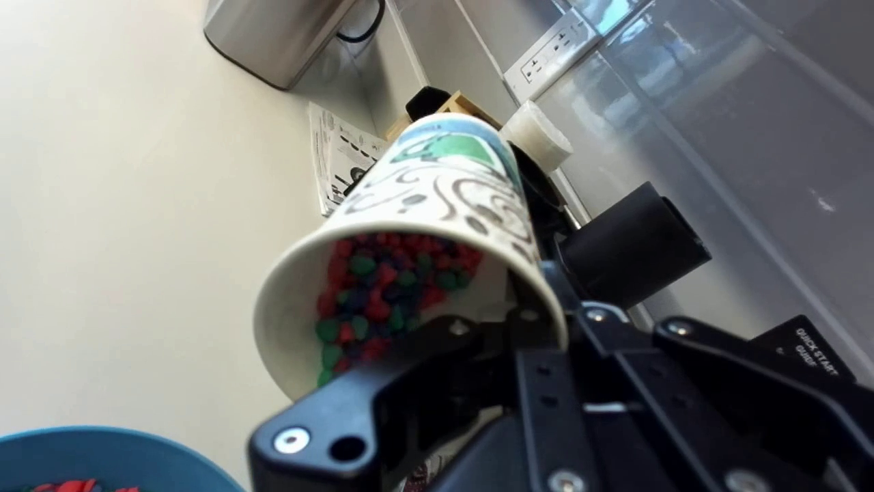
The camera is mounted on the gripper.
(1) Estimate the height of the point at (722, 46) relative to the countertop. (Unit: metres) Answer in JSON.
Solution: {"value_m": 0.380}
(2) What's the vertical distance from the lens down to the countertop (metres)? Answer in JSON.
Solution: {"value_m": 0.303}
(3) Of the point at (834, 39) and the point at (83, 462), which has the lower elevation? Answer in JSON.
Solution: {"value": "point at (83, 462)"}
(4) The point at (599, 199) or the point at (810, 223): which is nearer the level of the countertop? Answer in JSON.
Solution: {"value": "point at (599, 199)"}
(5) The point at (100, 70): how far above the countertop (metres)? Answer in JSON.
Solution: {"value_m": 0.000}
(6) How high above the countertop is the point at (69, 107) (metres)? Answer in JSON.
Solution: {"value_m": 0.000}
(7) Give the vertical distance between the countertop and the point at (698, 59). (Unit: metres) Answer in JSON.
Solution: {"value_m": 0.360}
